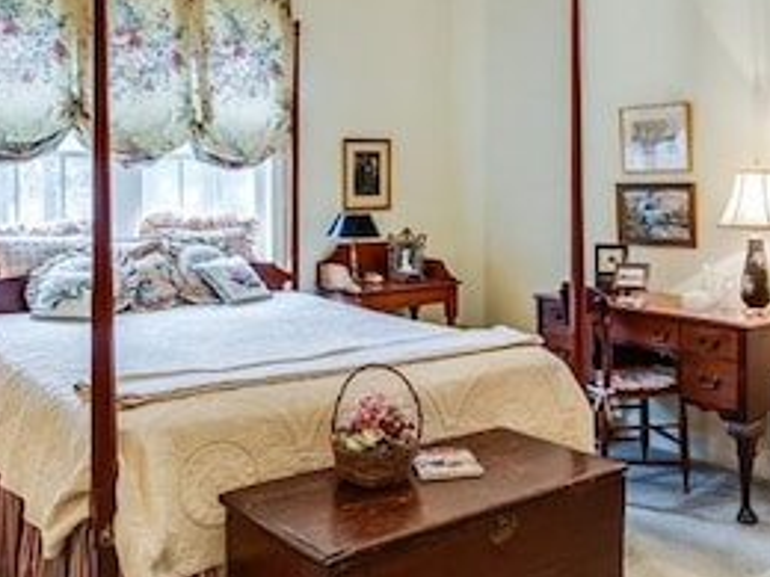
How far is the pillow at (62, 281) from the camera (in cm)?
401.6
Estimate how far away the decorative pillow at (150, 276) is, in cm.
430.1
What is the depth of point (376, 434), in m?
2.38
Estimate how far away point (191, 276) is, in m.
4.45
